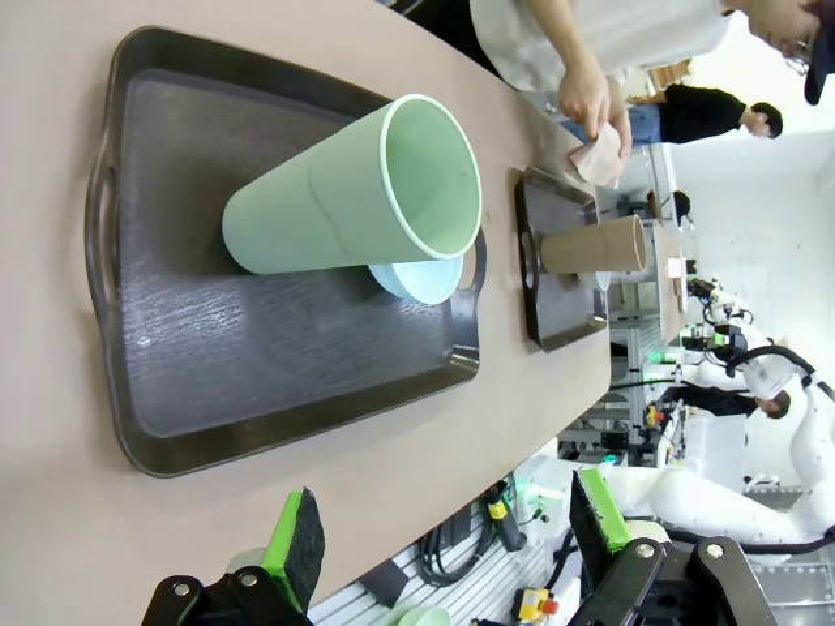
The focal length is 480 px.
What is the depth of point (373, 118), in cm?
21.1
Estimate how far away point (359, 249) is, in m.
0.239
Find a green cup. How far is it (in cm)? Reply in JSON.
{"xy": [386, 192], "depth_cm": 20.3}
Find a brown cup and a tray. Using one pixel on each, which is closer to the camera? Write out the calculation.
Brown cup: pixel (613, 247), depth ~ 65.3 cm
Tray: pixel (232, 364), depth ~ 30.9 cm
Depths: 30.9 < 65.3
Closer: tray
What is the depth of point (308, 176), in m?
0.235
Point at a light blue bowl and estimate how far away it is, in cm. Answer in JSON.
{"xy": [422, 281], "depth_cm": 39.7}
